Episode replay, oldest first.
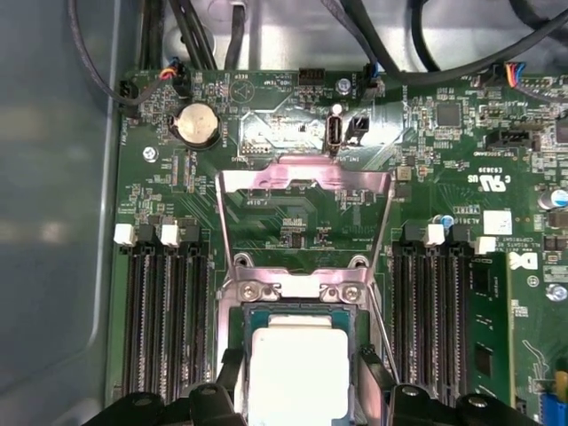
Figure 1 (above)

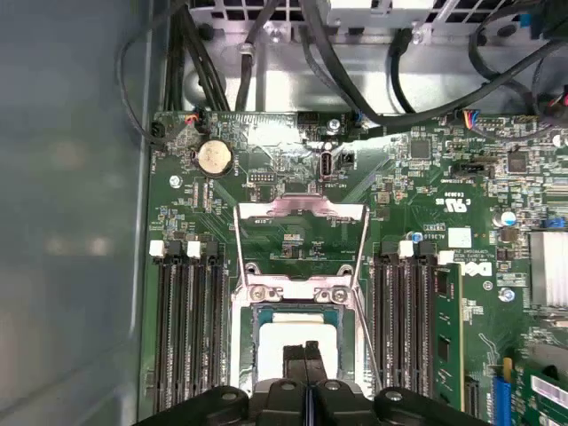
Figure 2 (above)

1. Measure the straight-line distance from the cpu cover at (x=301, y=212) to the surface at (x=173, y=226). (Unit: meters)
roughly 0.071 m
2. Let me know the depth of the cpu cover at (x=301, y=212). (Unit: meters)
roughly 0.199 m
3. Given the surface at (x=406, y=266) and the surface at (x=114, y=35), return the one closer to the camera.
the surface at (x=114, y=35)
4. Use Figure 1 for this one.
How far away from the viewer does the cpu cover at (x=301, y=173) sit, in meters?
roughly 0.170 m
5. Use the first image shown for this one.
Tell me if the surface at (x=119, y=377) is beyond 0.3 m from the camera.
no
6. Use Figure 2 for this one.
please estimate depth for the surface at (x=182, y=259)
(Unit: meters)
roughly 0.195 m
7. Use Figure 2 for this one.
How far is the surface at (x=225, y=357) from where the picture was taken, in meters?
roughly 0.199 m
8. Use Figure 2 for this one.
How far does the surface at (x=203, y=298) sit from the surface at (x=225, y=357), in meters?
roughly 0.035 m
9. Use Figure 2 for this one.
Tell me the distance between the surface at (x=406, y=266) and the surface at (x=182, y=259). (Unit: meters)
roughly 0.124 m
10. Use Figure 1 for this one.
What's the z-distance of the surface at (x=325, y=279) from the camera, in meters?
roughly 0.161 m
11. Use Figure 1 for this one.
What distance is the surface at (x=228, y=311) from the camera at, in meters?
roughly 0.163 m
